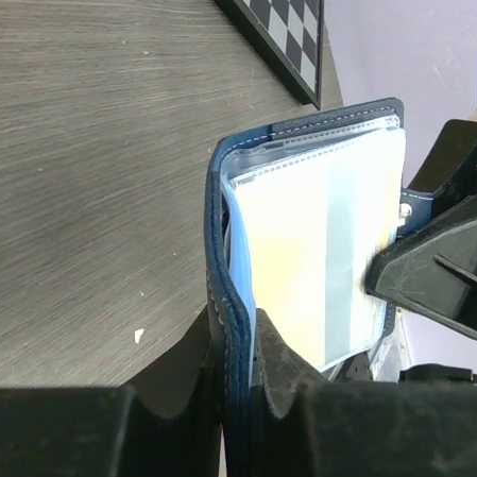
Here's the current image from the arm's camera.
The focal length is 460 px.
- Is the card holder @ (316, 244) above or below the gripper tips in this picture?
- Above.
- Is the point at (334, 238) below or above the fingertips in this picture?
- Above.
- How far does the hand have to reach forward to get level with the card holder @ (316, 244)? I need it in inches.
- 0.8 inches.
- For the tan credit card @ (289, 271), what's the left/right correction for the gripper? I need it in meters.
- Right: 0.019 meters.
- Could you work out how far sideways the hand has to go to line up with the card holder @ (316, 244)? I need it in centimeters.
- Right: 2.8 centimeters.
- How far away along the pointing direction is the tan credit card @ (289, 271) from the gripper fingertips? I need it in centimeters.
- 1.1 centimeters.
